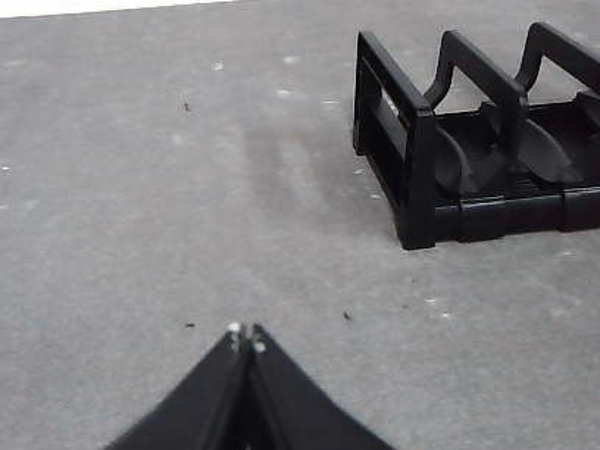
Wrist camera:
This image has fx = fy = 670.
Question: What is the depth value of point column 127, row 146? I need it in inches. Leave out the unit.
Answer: 18.0

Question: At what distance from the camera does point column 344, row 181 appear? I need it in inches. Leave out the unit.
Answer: 16.3

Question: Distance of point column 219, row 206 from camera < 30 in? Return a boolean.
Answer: true

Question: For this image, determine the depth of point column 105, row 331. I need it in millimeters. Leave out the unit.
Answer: 303

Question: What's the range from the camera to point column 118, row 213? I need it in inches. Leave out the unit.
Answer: 15.2

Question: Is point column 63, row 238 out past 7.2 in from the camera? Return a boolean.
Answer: true

